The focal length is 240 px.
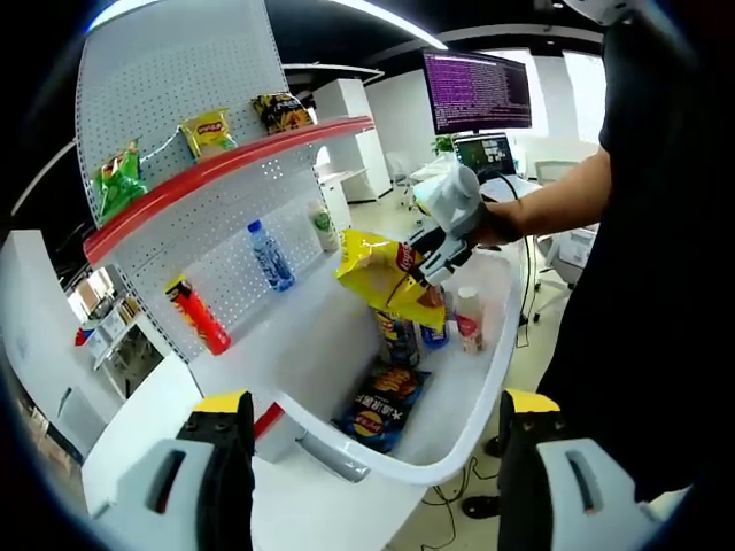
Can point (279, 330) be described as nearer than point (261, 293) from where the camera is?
Yes

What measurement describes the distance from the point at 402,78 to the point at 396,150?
5.437ft

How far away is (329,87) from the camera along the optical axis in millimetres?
3362

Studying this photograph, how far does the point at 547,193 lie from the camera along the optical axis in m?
0.252

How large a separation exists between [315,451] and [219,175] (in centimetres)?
41.7

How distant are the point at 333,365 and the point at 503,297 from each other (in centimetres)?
35.8

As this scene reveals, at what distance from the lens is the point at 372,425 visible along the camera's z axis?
1.274 ft

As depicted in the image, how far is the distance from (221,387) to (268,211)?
20.14 inches

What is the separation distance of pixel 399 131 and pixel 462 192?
5.093 meters

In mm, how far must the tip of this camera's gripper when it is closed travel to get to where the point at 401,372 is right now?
382

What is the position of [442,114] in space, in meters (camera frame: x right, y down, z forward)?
(0.244, -0.598, 0.707)

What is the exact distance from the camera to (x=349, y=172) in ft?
12.203

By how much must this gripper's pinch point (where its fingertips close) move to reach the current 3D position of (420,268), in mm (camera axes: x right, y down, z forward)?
(61, -64, 184)

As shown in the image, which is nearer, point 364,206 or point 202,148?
point 202,148

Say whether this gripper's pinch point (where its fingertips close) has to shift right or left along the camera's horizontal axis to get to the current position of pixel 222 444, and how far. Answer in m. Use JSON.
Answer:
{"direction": "left", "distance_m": 0.049}

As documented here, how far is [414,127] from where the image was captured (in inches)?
163.50

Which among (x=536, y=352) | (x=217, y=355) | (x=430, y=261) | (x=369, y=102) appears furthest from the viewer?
(x=369, y=102)

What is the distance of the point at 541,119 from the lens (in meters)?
2.740

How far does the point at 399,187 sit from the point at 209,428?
4.965 metres

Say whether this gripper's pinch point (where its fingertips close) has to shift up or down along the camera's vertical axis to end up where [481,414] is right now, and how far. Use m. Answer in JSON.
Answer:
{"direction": "down", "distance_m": 0.088}

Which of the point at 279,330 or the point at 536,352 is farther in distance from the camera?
the point at 536,352

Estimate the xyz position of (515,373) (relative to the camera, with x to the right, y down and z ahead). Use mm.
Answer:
(778, 529, 1114)

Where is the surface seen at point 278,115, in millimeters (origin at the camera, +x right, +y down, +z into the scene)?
(-266, -449, 514)

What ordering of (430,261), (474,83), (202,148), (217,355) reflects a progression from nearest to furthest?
(430,261) < (202,148) < (217,355) < (474,83)

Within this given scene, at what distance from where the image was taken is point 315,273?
691 millimetres

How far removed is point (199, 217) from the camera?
1.634ft

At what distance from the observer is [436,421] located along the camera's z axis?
40.6 centimetres
